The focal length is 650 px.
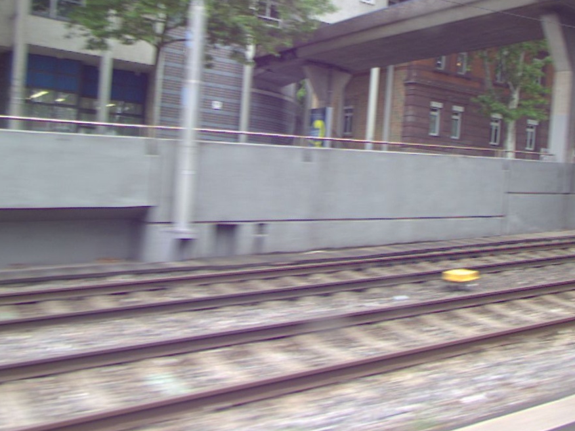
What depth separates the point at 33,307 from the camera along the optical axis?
8748 mm

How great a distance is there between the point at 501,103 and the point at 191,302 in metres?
29.2

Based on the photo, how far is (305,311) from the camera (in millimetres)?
8602

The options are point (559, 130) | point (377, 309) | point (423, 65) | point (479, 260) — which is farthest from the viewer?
point (423, 65)

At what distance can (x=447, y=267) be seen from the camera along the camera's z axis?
11404mm

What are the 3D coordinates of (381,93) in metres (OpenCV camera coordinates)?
(5.71, -7.14, 39.16)

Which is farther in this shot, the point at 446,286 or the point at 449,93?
the point at 449,93

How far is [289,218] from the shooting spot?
44.3ft

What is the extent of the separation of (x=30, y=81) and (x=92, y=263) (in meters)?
19.6

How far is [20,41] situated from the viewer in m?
25.8

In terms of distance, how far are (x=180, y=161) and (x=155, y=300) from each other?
312cm

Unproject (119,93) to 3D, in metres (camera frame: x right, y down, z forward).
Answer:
(-8.23, -5.72, 31.21)

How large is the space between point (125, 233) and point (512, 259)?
24.3 ft

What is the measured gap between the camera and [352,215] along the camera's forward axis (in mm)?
14439

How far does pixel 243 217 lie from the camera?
12.8 meters

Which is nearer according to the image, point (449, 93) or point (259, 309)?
point (259, 309)

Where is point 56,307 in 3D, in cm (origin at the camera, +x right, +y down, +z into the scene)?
(-314, 120, 877)

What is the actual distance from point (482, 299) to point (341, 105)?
34.6 meters

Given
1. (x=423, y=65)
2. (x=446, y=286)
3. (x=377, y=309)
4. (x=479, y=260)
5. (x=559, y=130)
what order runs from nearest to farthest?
(x=377, y=309), (x=446, y=286), (x=479, y=260), (x=559, y=130), (x=423, y=65)

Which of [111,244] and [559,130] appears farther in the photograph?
[559,130]

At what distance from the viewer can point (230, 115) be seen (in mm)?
32321

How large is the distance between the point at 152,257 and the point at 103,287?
2.47 m

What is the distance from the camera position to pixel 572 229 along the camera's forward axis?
58.8ft
